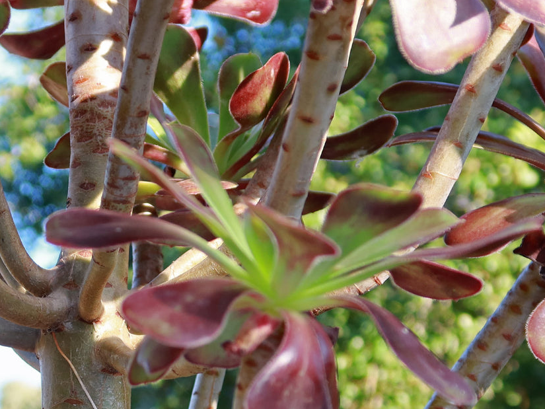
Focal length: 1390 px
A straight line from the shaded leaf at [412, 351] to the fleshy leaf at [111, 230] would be 11.6 centimeters long.
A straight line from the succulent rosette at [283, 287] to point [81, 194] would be 24.8 centimeters long.
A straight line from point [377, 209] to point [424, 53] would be 5.6 centimeters long.
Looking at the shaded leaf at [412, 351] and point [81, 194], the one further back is point [81, 194].
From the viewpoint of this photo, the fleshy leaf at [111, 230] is 49.0 centimeters away.
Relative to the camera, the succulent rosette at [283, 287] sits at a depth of 48.9 centimeters.
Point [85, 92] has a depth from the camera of 70.9 centimeters.
